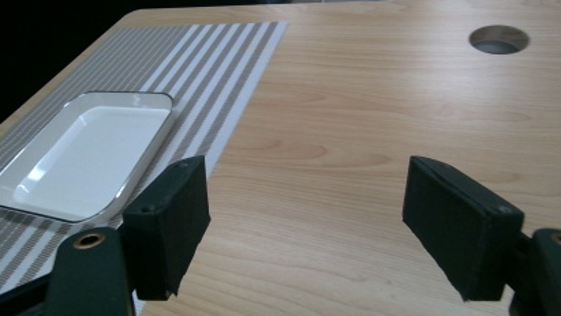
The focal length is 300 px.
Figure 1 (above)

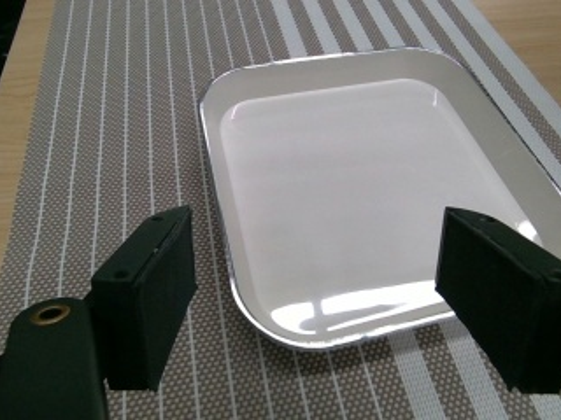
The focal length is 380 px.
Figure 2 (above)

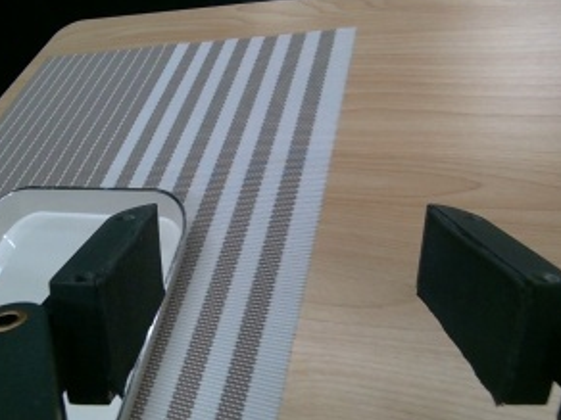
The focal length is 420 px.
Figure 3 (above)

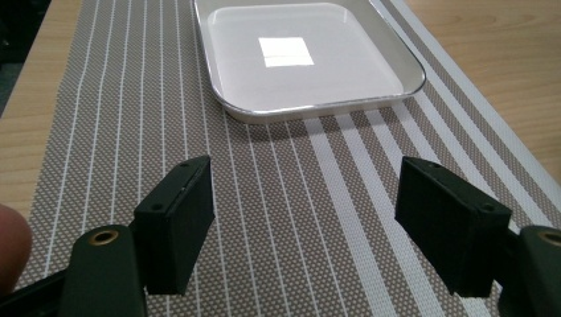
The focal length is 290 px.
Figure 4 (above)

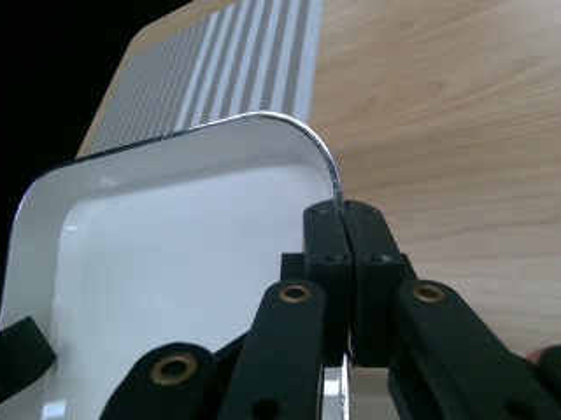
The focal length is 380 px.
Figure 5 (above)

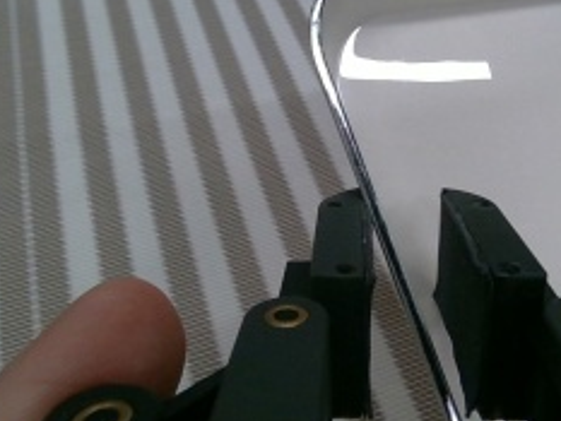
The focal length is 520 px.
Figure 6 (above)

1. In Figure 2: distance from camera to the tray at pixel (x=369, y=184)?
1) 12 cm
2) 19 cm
2
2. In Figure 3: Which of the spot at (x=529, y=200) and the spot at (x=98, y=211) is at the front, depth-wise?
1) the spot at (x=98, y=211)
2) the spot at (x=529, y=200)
2
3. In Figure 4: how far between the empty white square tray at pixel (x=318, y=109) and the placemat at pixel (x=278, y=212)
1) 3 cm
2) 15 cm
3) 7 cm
3
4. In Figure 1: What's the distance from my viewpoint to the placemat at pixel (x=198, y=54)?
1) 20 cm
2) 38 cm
2
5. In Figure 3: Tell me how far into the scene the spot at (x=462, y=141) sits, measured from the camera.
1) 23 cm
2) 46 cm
1
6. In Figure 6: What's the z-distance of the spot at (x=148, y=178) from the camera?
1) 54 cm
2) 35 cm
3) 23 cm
3
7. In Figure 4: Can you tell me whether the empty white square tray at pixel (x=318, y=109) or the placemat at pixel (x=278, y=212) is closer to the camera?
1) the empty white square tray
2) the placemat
2
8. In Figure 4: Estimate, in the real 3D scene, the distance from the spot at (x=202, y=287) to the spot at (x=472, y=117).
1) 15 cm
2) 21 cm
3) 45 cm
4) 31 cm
2
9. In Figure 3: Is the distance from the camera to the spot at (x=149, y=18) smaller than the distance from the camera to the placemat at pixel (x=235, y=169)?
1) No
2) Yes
1
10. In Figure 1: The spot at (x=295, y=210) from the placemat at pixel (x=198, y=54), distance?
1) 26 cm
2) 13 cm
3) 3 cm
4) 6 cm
1
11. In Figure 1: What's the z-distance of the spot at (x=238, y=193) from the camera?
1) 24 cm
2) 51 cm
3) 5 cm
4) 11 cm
1
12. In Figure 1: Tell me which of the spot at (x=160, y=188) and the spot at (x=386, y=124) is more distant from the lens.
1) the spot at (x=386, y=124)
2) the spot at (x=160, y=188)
1
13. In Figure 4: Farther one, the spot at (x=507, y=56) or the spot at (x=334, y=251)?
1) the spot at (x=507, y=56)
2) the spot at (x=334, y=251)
1
